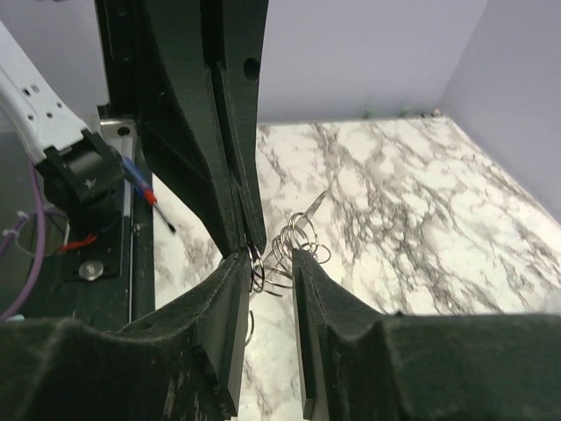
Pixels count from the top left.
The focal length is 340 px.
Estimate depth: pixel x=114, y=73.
around 15.6 cm

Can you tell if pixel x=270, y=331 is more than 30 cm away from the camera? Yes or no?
yes

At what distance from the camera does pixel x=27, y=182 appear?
around 54.9 cm

